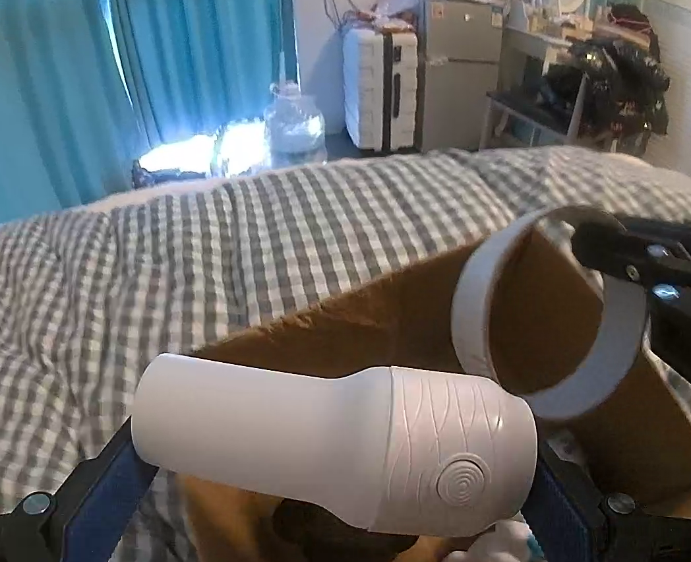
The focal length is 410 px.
Which lies at a shorter distance from the camera: the spot at (229, 119) or the spot at (506, 306)?
1. the spot at (229, 119) 2. the spot at (506, 306)

2

Of the spot at (442, 306) and the spot at (224, 136), which has the smaller depth?
1. the spot at (224, 136) 2. the spot at (442, 306)

2

What's the straight distance from the spot at (184, 262) over to the spot at (402, 479)?
1. 31.8 cm 2. 17.4 cm

1

Who's farther from the camera here, the spot at (402, 479) or the spot at (321, 39)?
1. the spot at (321, 39) 2. the spot at (402, 479)

1

What's the distance to the spot at (184, 262) from the camera position?
1. 17.0 cm 2. 70.3 cm 3. 142.7 cm 4. 34.6 cm

4

distance from the spot at (224, 136) to the spot at (321, 39)?
1. 17.1 cm 2. 73.2 cm 3. 35.3 cm

2

